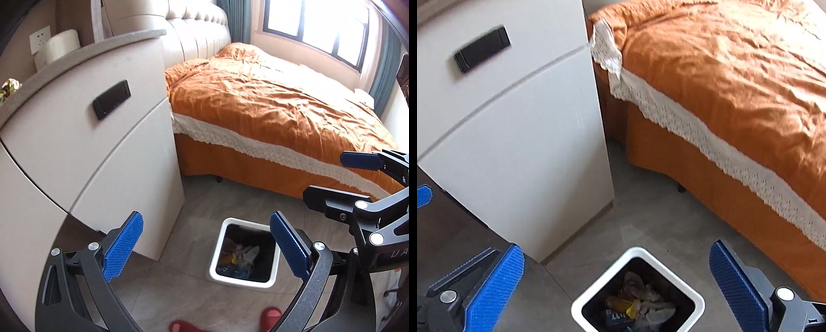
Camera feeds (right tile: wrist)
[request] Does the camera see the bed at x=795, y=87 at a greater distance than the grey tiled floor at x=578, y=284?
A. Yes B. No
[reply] B
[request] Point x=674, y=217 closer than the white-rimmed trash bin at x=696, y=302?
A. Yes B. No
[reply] B
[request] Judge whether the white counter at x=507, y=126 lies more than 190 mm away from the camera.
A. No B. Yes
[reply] B
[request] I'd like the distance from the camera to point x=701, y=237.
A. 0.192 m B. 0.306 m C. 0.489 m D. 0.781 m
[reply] D
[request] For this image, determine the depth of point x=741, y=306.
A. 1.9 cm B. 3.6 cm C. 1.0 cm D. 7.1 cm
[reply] D
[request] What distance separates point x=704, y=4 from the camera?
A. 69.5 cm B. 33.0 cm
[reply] A
